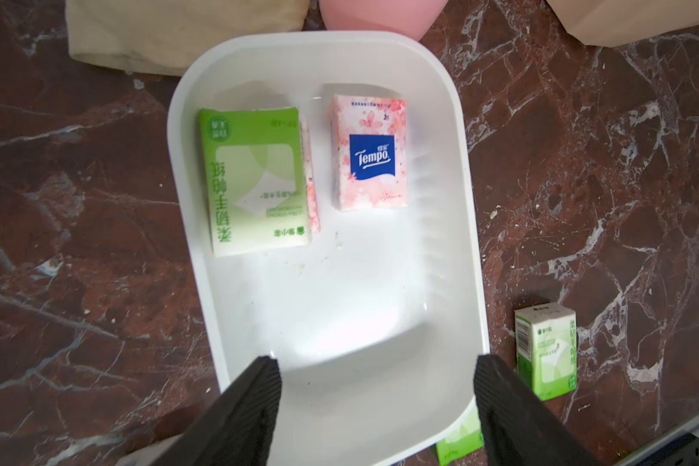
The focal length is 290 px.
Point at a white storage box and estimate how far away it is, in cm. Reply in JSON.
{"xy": [362, 307], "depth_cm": 23.7}
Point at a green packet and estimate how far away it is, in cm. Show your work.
Location: (256, 187)
Edge pixels: (206, 183), (303, 173)
Apparent size = √((303 − 206)² + (183 − 173)²) = 98 px
Actual size ≈ 5.0 cm
Depth = focal length × actual size / apparent size = 290 × 5.0 / 98 = 14.8 cm
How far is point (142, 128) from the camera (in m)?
0.189
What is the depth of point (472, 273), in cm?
19.5
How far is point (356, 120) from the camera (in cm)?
19.8
